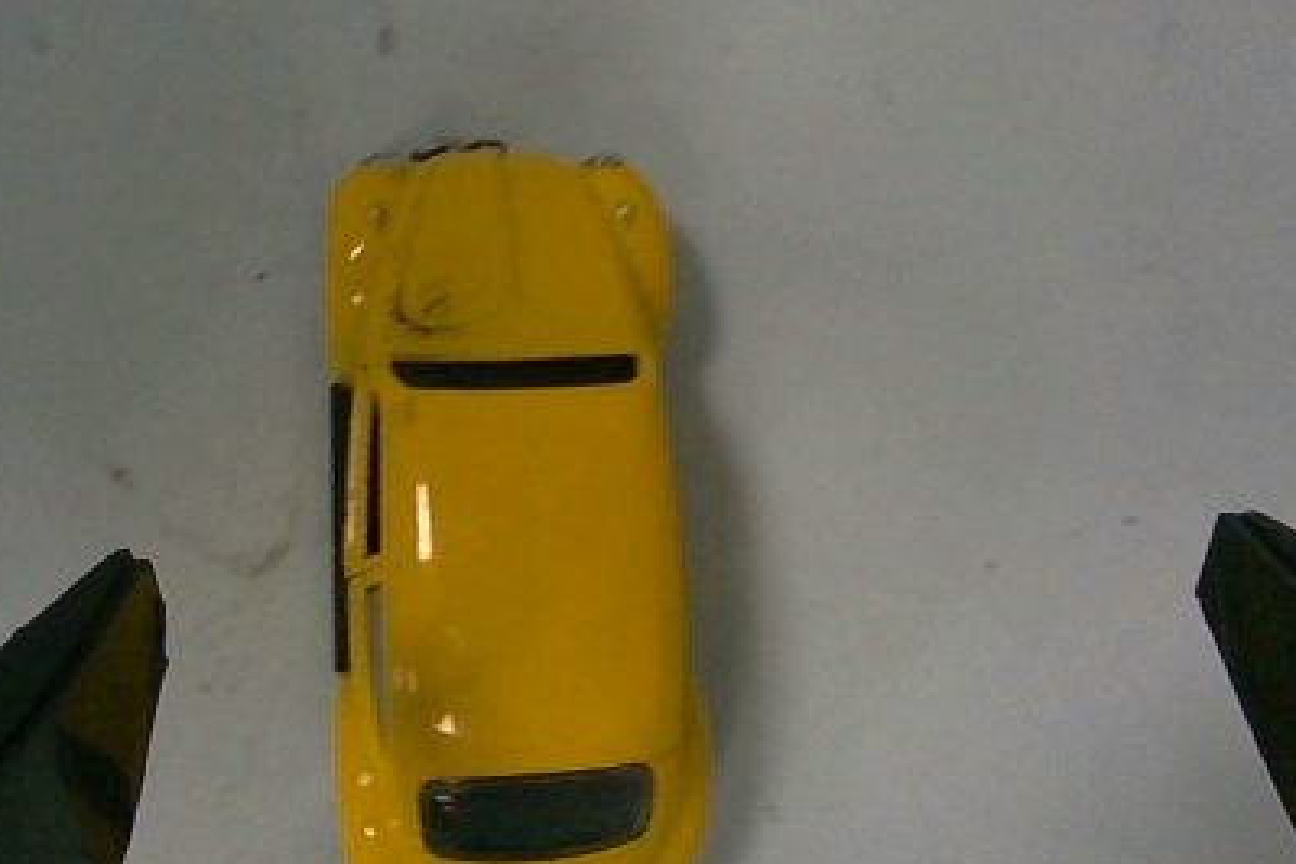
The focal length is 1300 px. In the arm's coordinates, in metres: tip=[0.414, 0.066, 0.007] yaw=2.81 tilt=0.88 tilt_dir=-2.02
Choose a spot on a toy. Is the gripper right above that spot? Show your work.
Toy: pixel (508, 599)
Spot straight below the gripper: (531, 613)
Offset right in the picture ≈ -0.003 m
Offset up in the picture ≈ 0.001 m
Picture right, in the arm's axes = (cos(yaw), sin(yaw)) = (cos(2.81), sin(2.81)) = (-0.946, 0.326)
Picture up, in the arm's axes = (-sin(yaw), cos(yaw)) = (-0.326, -0.946)
Move = offset right × picture right + offset up × picture up = -0.003 × (-0.946, 0.326) + 0.001 × (-0.326, -0.946) = (0.003, -0.002) m
Goal = tip + move = (0.414, 0.066) + (0.003, -0.002) = (0.417, 0.064) m
Length of the move = √(0.003² + (-0.002)²) = 0.004 m
Lined up (within 0.02 m)? 0.004 < 0.02, so yes
